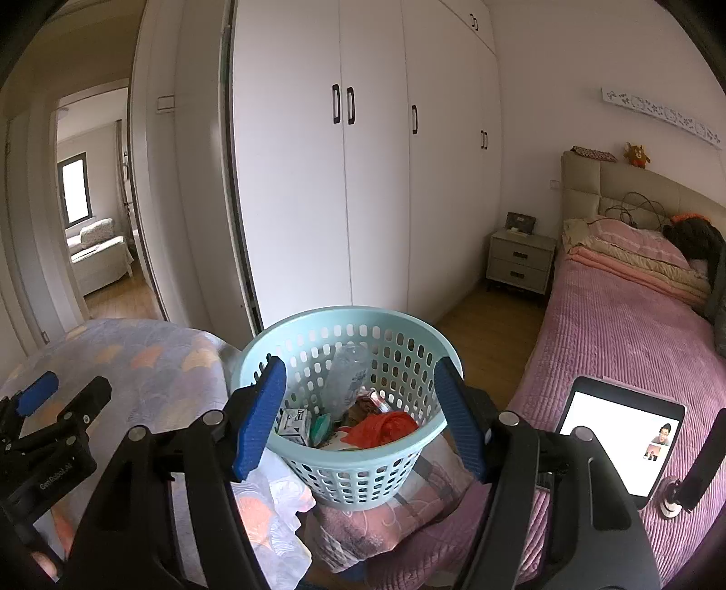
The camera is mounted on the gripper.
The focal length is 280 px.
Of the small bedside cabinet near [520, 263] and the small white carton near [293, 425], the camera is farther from the small bedside cabinet.
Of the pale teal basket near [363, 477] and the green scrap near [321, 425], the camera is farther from the green scrap.
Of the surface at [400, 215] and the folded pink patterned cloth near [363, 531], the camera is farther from the surface at [400, 215].
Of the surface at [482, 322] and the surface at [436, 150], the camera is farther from the surface at [482, 322].
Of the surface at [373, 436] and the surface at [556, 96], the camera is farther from the surface at [556, 96].
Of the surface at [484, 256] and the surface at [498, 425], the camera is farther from the surface at [484, 256].
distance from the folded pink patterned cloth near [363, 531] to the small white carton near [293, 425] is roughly 0.217 m
